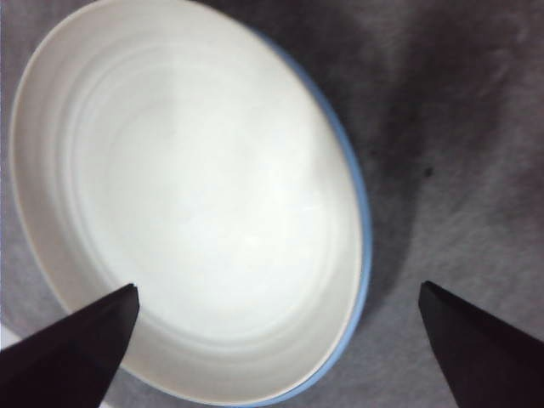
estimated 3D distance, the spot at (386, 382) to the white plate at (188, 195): 14.1cm
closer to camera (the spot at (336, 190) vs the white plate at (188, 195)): the spot at (336, 190)
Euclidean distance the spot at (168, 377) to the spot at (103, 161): 13.4cm
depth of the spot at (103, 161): 22.7cm
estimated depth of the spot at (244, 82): 17.7cm
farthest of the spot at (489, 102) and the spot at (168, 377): the spot at (168, 377)
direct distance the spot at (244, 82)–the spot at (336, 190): 6.5cm
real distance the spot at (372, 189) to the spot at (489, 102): 5.5cm
